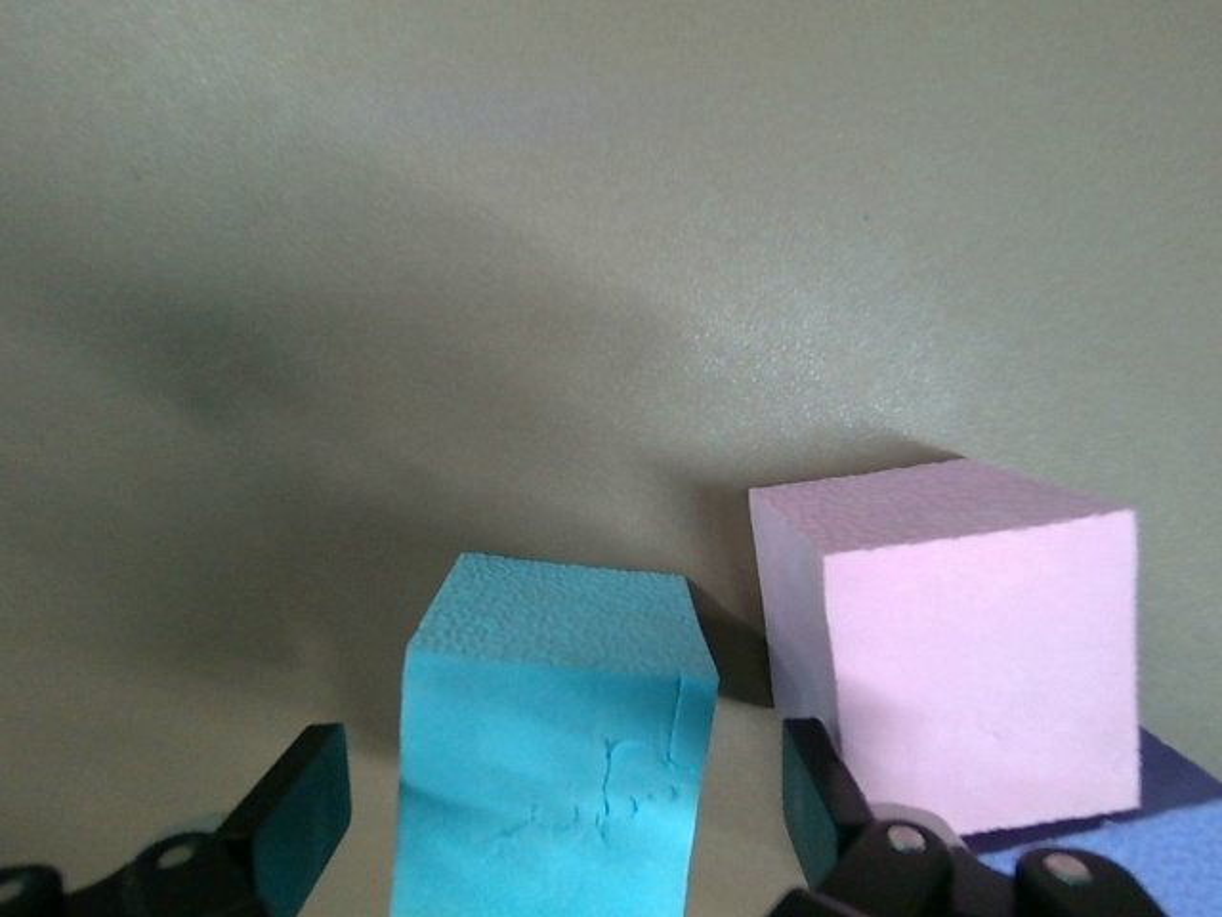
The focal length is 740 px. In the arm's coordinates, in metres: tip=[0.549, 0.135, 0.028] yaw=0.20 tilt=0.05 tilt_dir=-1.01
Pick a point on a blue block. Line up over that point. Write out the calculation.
Blue block: at (562, 682)
Where the gripper would land: (566, 730)
Error right in the picture: about 0.001 m
Error up in the picture: about 0.023 m
Picture right, in the arm's axes = (cos(yaw), sin(yaw)) = (cos(0.20), sin(0.20)) = (0.980, 0.199)
Picture up, in the arm's axes = (-sin(yaw), cos(yaw)) = (-0.199, 0.980)
Move = error right * picture right + error up * picture up = 0.001 * (0.980, 0.199) + 0.023 * (-0.199, 0.980) = (-0.004, 0.023) m
New position = tip + move = (0.549, 0.135) + (-0.004, 0.023) = (0.545, 0.158) m
Distance to move = sqrt((-0.004)^2 + 0.023^2) = 0.023 m
Lined up already (within 0.02 m)? 0.023 >= 0.02, so no
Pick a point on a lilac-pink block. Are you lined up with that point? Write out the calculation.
Lilac-pink block: at (951, 600)
Where the gripper would land: (566, 730)
Error right in the picture: about 0.073 m
Error up in the picture: about 0.037 m
Picture right, in the arm's axes = (cos(yaw), sin(yaw)) = (cos(0.20), sin(0.20)) = (0.980, 0.199)
Picture up, in the arm's axes = (-sin(yaw), cos(yaw)) = (-0.199, 0.980)
Move = error right * picture right + error up * picture up = 0.073 * (0.980, 0.199) + 0.037 * (-0.199, 0.980) = (0.064, 0.051) m
New position = tip + move = (0.549, 0.135) + (0.064, 0.051) = (0.613, 0.186) m
Distance to move = sqrt(0.064^2 + 0.051^2) = 0.082 m
Lined up (within 0.02 m)? 0.082 >= 0.02, so no
